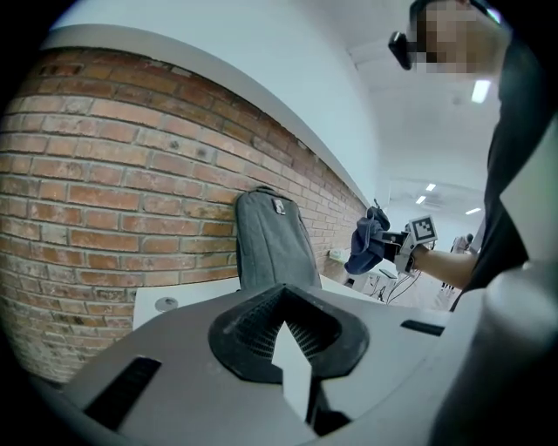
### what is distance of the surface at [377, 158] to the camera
168.2 centimetres

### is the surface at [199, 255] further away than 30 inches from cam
nope

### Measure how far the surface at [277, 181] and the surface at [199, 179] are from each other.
32.7 centimetres

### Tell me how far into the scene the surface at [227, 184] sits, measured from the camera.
41.9 centimetres

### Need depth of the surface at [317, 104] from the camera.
45.5 centimetres

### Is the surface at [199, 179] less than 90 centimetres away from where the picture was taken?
yep

